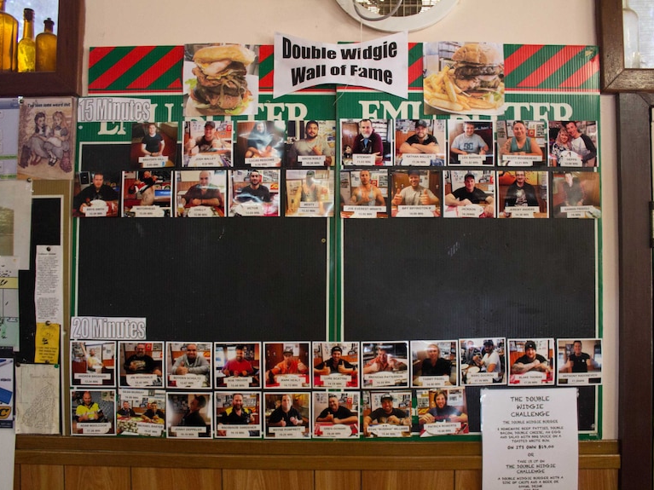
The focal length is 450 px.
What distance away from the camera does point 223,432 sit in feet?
4.66

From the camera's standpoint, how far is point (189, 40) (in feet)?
4.79

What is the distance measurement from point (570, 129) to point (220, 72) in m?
1.12

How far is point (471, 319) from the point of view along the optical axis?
141cm

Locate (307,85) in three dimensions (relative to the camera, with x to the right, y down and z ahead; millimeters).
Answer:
(-61, -501, 1418)

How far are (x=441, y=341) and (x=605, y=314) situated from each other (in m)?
0.53

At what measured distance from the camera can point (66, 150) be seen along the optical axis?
1.44 m

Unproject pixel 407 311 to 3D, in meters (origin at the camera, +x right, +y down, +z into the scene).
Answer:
(0.25, 0.21, 1.41)

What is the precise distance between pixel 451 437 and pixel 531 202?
776mm

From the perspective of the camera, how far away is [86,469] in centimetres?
143

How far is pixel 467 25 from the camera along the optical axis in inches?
56.6

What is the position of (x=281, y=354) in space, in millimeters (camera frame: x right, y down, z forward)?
(-141, 341, 1410)

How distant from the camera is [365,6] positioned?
4.81 feet

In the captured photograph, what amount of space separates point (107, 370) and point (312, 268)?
2.39ft

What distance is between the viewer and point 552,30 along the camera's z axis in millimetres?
1442

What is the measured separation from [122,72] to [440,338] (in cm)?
132

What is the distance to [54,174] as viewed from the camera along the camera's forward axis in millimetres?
1445

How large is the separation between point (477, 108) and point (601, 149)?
41 cm
